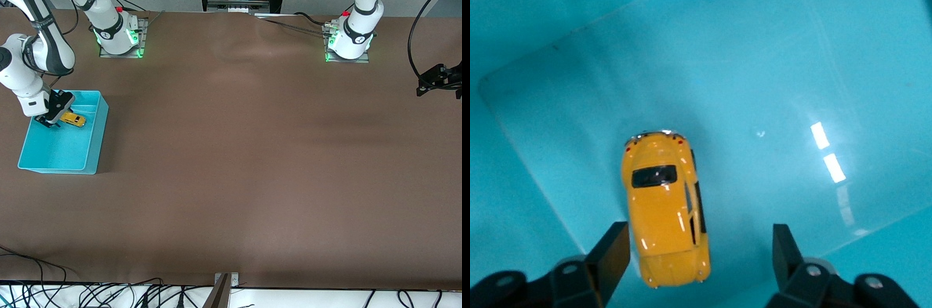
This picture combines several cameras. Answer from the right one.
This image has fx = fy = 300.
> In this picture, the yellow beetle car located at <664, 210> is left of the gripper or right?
left
